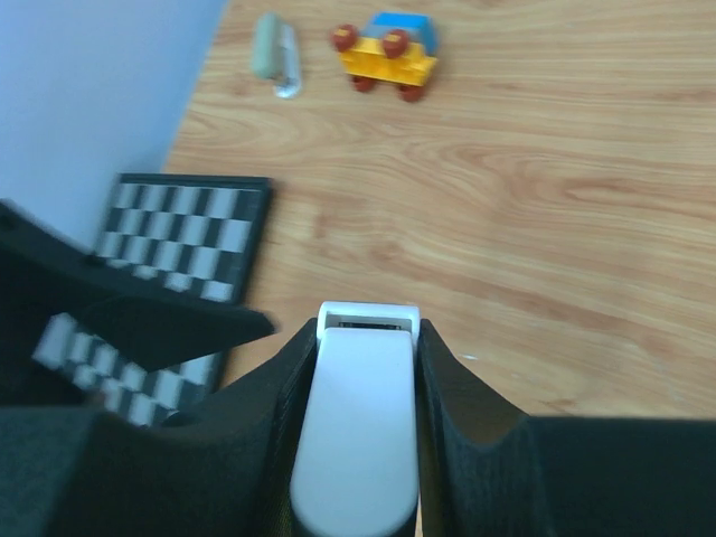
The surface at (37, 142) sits 24.8 in from the camera.
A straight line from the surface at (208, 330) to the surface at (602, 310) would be 10.2 in long.
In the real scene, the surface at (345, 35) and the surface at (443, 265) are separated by 9.4 in, point to point.
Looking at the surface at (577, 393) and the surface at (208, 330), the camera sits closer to the surface at (208, 330).
